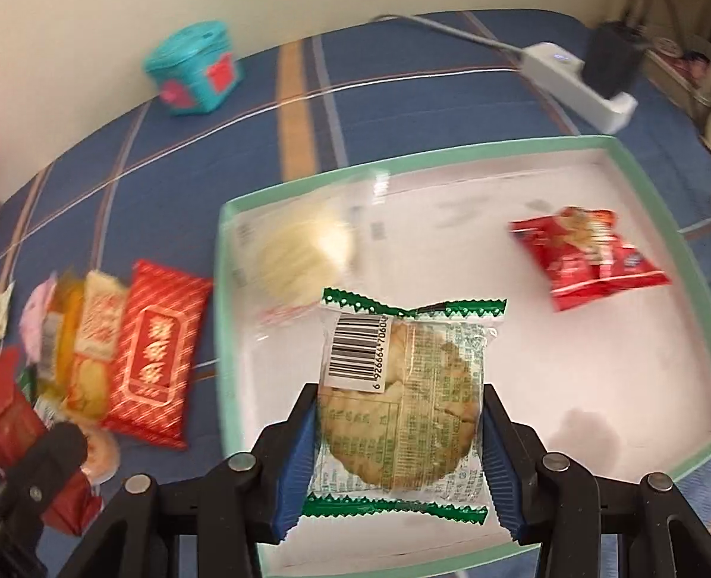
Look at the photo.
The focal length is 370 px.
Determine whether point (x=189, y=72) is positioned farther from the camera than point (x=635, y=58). yes
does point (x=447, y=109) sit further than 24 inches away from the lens no
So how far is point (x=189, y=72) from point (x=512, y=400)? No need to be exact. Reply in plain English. 15 inches
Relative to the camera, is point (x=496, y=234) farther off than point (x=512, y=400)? yes
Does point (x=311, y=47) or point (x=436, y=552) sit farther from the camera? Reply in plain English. point (x=311, y=47)
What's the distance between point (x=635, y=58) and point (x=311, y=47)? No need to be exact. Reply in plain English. About 14 inches apart.
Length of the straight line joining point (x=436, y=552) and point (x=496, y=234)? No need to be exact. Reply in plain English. That's roughly 8 inches.
